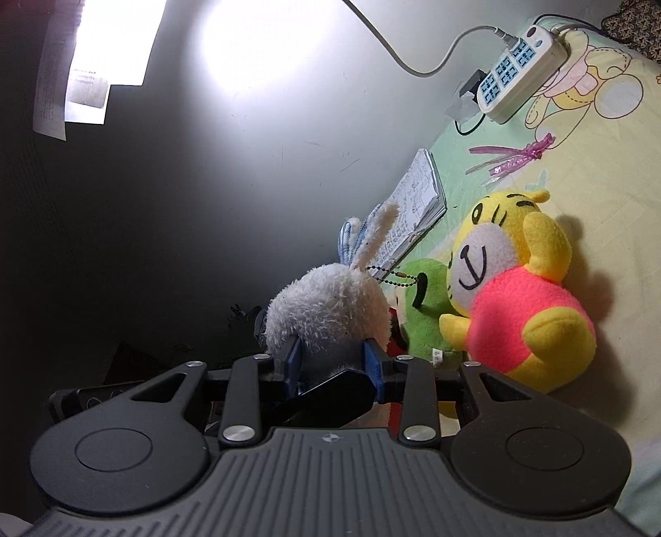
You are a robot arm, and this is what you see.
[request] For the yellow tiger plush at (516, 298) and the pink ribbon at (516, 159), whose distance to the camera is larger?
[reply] The pink ribbon
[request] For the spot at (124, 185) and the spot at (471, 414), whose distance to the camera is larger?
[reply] The spot at (124, 185)
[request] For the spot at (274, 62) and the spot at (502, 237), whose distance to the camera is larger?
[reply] The spot at (274, 62)
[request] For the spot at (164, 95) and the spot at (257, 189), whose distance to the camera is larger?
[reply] The spot at (257, 189)
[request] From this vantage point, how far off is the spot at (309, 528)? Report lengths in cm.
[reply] Roughly 3.3 centimeters
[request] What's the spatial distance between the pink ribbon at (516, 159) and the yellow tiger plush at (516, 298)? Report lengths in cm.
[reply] Roughly 22.1 centimeters
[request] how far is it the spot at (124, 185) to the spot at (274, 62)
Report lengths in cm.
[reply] Roughly 66.0 centimeters
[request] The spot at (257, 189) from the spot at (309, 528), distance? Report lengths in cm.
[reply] Roughly 78.2 centimeters
